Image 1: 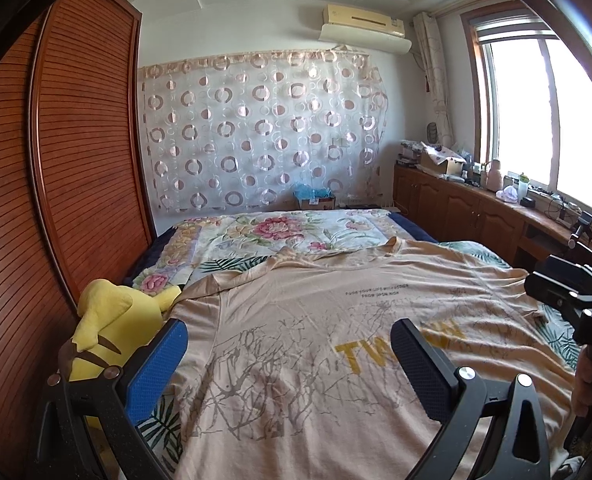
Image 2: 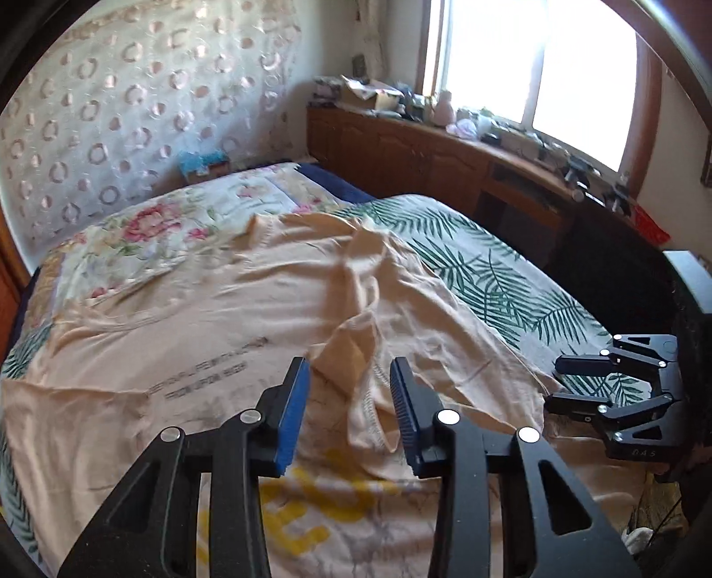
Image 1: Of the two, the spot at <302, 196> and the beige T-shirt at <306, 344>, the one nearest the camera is the beige T-shirt at <306, 344>.
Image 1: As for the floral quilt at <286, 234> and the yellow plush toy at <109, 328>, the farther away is the floral quilt.
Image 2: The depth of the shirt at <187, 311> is 8 in.
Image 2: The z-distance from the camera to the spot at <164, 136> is 49 in.
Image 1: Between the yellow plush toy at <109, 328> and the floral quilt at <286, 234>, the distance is 38 in.
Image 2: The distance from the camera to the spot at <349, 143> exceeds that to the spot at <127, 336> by 56 in.
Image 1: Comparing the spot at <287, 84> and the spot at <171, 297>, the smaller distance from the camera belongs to the spot at <171, 297>.
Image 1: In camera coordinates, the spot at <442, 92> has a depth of 64 in.
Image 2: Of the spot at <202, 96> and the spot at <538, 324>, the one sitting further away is the spot at <202, 96>.
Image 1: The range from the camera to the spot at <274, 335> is 11 in.
